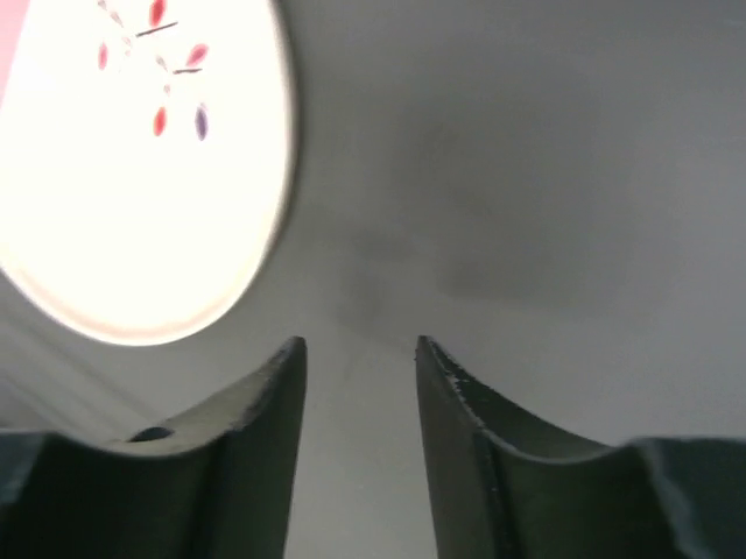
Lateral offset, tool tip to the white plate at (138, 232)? Left: 104 mm.
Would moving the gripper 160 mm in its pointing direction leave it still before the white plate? No.
